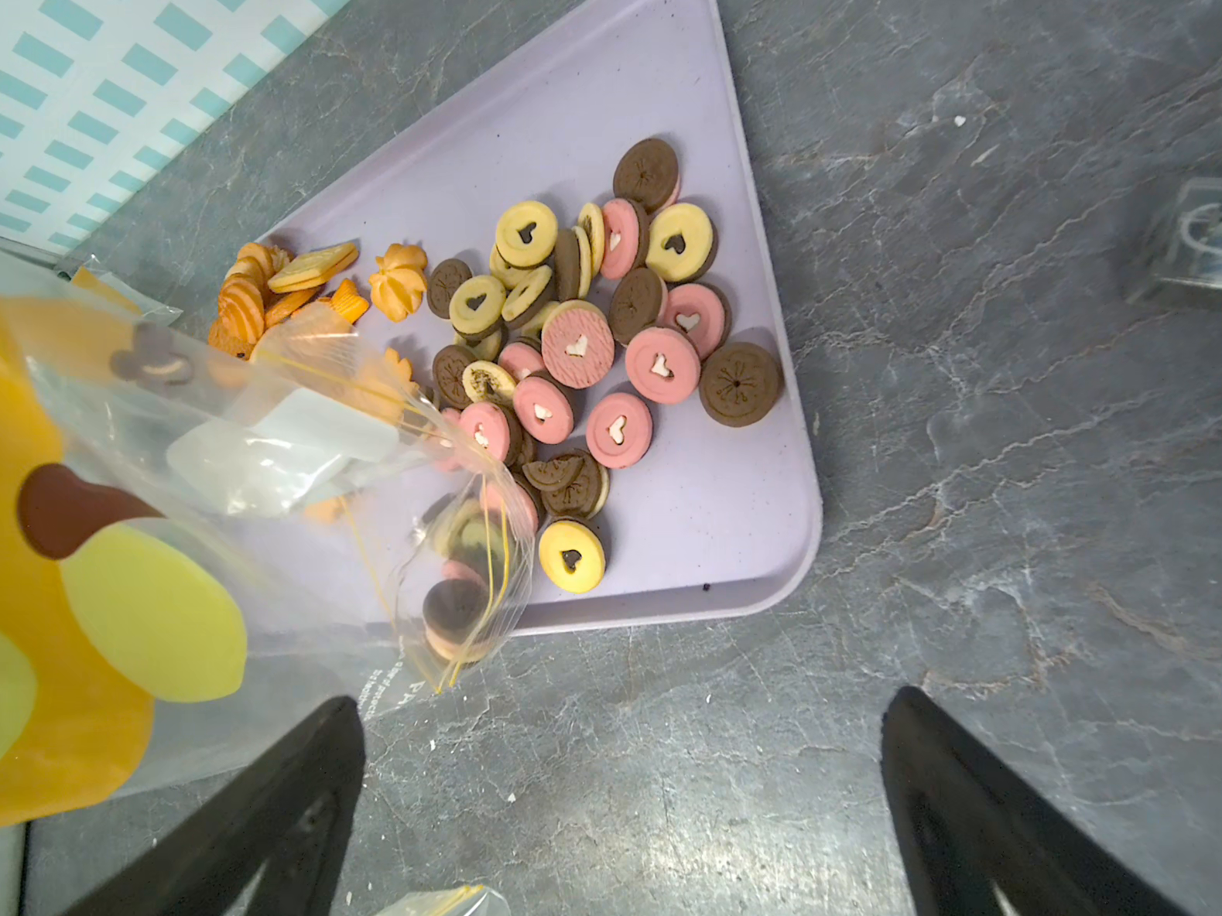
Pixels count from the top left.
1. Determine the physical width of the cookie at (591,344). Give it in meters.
Looks like 0.031 m.
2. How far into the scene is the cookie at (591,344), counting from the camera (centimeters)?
Around 22.4 cm.
